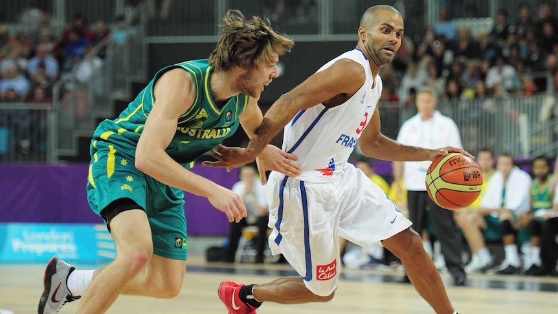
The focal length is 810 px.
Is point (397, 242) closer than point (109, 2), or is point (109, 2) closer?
point (397, 242)

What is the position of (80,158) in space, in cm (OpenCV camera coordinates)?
(-368, 4, 1510)

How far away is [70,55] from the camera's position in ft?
57.6

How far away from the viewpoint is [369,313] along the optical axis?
20.2ft

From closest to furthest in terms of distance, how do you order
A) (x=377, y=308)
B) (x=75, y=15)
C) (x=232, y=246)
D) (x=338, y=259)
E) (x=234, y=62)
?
(x=234, y=62), (x=338, y=259), (x=377, y=308), (x=232, y=246), (x=75, y=15)

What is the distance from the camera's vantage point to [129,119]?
173 inches

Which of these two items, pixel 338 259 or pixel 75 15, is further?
pixel 75 15

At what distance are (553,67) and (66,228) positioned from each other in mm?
8454

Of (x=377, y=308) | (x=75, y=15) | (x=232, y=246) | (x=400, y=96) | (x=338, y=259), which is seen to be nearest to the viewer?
(x=338, y=259)

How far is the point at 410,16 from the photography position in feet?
54.2

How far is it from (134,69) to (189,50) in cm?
120

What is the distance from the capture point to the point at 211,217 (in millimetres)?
13031

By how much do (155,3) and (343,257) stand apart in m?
8.24

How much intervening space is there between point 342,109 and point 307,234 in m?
0.76

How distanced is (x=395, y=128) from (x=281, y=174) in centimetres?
879

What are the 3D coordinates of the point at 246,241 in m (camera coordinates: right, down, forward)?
(-0.48, 1.25, 12.12)

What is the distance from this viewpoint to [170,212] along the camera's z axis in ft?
14.9

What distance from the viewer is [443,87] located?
14.7 meters

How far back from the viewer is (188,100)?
3967mm

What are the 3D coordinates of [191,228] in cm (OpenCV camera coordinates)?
(-141, 115, 1312)

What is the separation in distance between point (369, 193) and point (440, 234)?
400 centimetres

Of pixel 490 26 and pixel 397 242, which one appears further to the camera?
pixel 490 26

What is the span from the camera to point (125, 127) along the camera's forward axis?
4.37 meters
